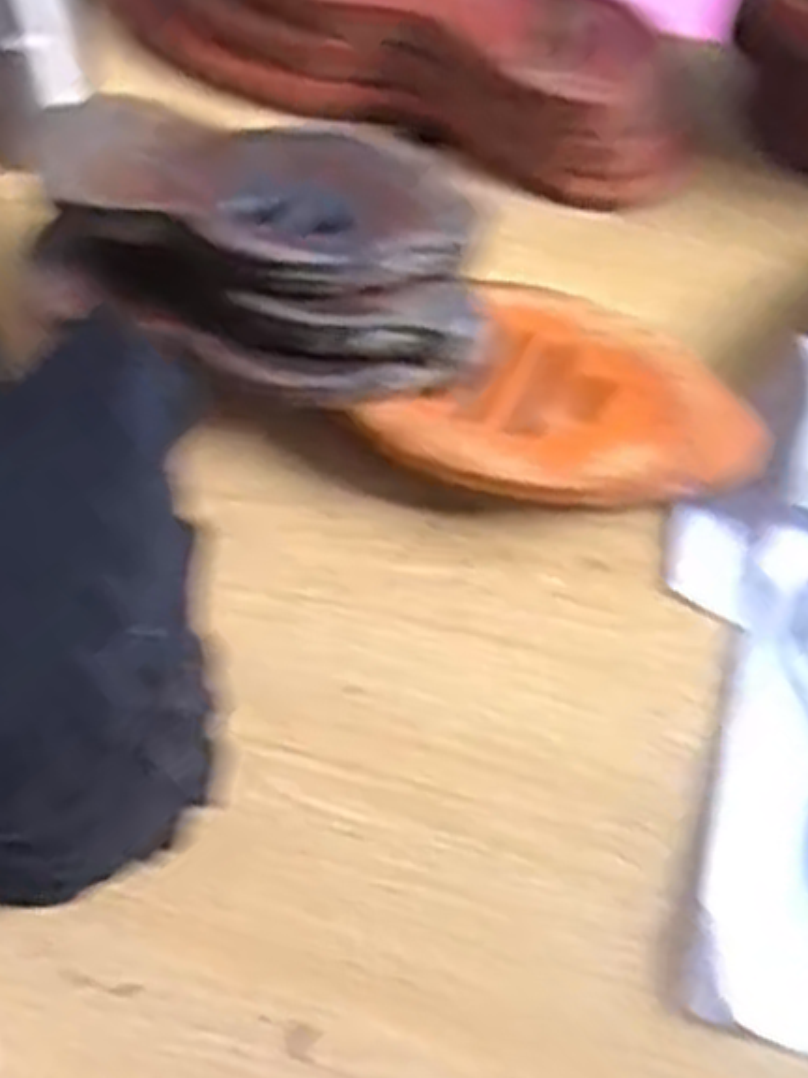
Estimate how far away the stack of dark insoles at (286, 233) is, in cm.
60.2
